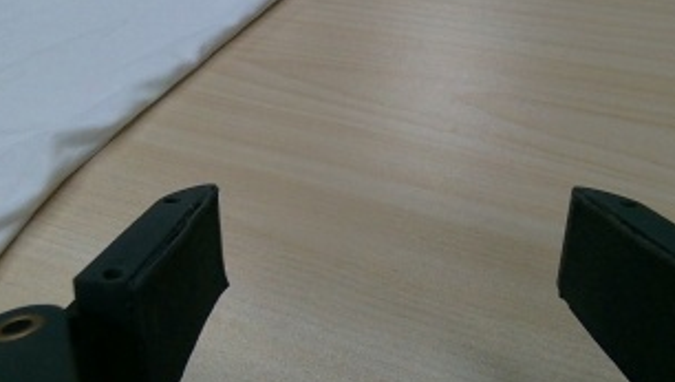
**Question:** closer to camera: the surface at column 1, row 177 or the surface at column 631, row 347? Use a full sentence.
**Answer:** Depth-wise, of the surface at column 1, row 177 and the surface at column 631, row 347, the nearer is the surface at column 631, row 347.

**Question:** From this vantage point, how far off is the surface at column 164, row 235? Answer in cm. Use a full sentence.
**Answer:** The z-distance from the camera to the surface at column 164, row 235 is 7.5 cm.

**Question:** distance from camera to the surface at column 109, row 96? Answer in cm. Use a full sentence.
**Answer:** Seen from the camera, the surface at column 109, row 96 lies at a depth of 20.2 cm.

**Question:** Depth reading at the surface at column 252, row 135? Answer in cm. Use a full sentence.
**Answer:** The surface at column 252, row 135 sits 18.3 cm from the camera.

